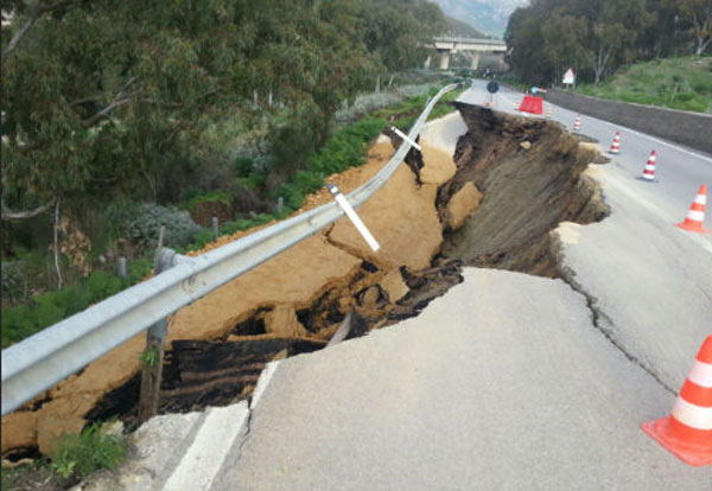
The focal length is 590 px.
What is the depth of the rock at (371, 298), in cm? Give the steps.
Endpoints: (371, 286), (371, 308)
True span ≈ 28.8 cm
Span in the image = 308 - 286 = 22 px
Depth = focal length · true span / span in the image = 590 · 28.8 / 22 = 772.4 cm
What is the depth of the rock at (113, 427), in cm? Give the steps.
Endpoints: (101, 428), (124, 428)
True span ≈ 11.3 cm
Span in the image = 124 - 101 = 23 px
Depth = focal length · true span / span in the image = 590 · 11.3 / 23 = 289.9 cm
